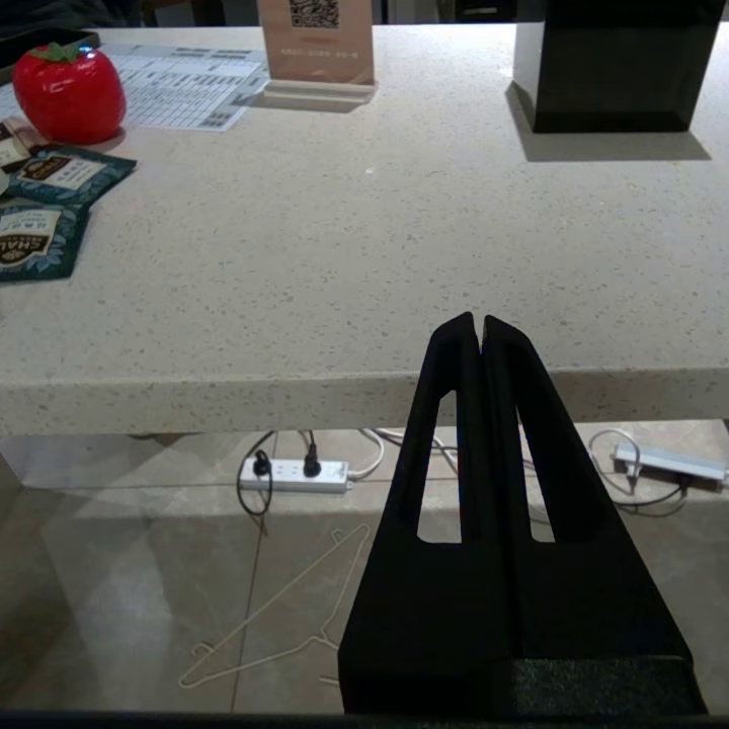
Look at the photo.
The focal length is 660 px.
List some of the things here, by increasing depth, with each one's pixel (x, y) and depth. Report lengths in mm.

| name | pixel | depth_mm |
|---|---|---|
| green tea bag packet | [59, 174] | 471 |
| red tomato ornament | [70, 95] | 494 |
| black box | [580, 65] | 503 |
| QR code sign stand | [320, 56] | 590 |
| white power strip | [697, 467] | 1321 |
| white power strip | [288, 475] | 1324 |

